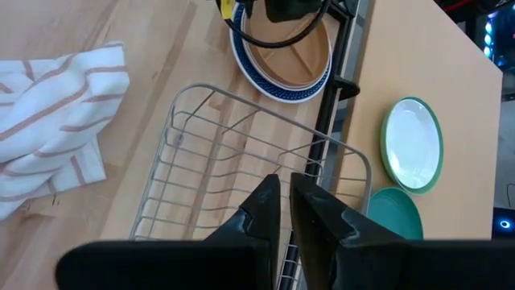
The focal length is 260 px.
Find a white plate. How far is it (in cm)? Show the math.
Position in the image: (412, 141)
Opposite edges: (413, 99), (413, 188)
Apparent span = 188 - 99 = 89 px
Actual span ≈ 23.3 cm
Depth = focal length * actual span / apparent span = 260 * 23.3 / 89 = 68.1 cm
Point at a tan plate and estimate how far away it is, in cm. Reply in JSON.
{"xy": [294, 64], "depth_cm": 48.1}
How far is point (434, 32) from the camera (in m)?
0.806
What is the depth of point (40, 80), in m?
0.284
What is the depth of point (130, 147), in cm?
38.3
